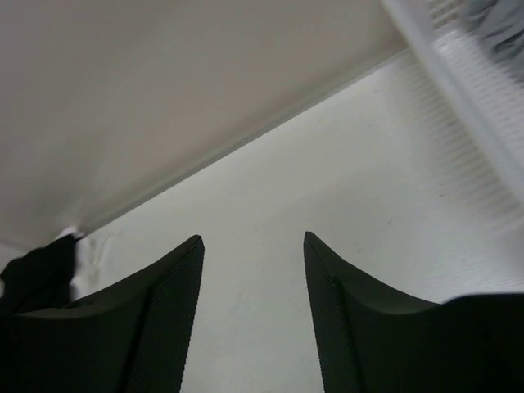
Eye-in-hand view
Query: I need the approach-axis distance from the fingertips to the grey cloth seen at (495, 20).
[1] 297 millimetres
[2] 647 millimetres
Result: [1]
